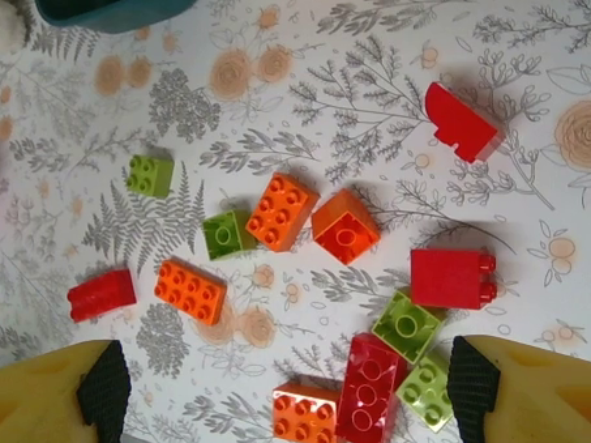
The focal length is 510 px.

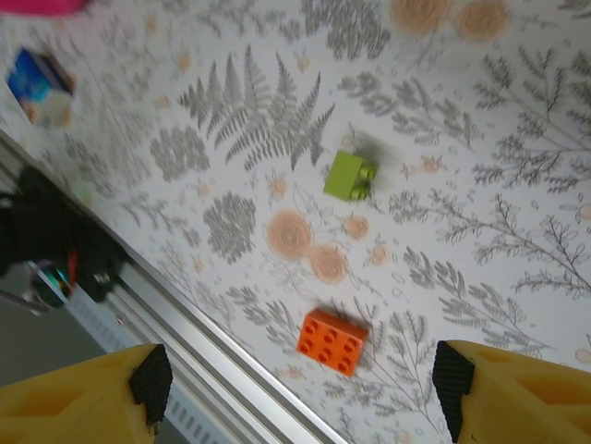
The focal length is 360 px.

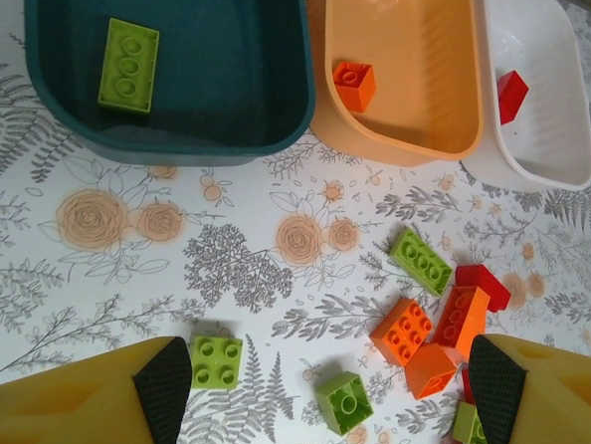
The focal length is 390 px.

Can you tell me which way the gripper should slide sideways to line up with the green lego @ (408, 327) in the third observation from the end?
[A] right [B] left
A
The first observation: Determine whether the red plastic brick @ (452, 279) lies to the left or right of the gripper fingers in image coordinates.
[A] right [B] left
A
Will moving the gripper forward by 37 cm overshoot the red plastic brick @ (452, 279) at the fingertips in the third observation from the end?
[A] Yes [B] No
A
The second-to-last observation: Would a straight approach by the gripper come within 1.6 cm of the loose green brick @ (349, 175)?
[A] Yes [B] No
B
